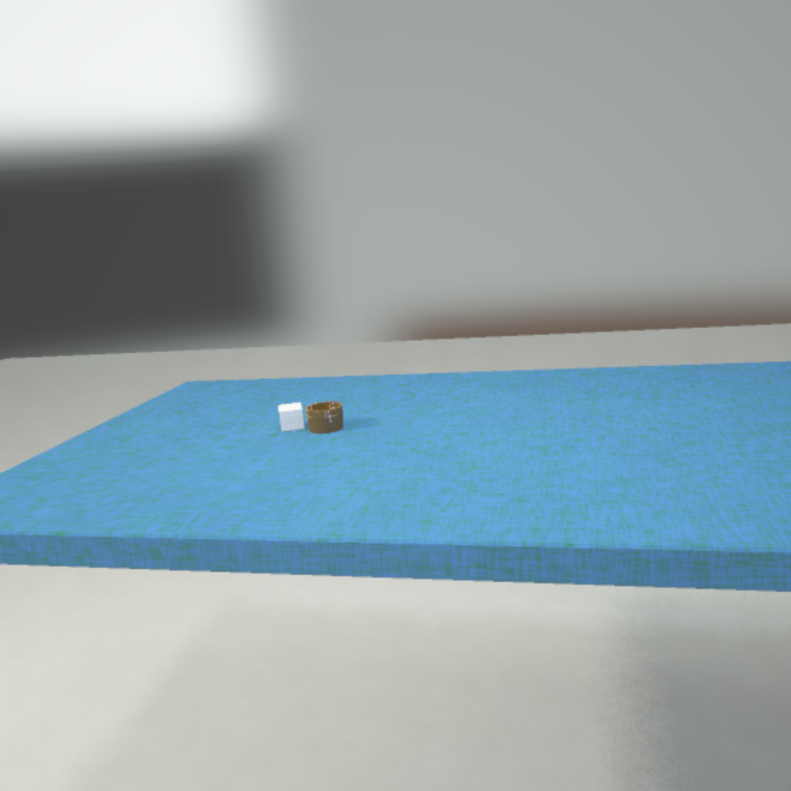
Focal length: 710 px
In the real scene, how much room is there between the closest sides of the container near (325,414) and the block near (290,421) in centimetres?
0.5cm
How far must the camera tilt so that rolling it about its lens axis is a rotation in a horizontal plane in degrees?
76 deg
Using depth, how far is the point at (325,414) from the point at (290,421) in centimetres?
4.8cm
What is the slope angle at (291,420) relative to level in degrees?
90 deg
